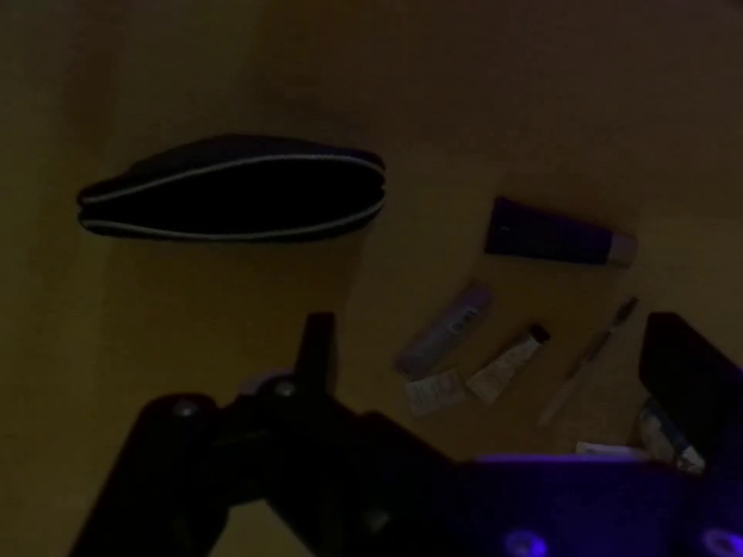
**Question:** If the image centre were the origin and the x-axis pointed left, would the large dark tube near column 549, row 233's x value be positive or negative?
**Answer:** Negative.

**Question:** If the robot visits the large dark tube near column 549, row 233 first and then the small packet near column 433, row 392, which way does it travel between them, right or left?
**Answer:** Left.

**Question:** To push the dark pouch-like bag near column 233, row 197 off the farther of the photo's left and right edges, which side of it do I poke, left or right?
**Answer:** Left.

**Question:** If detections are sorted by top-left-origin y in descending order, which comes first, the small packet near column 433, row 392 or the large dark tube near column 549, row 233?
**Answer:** The small packet.

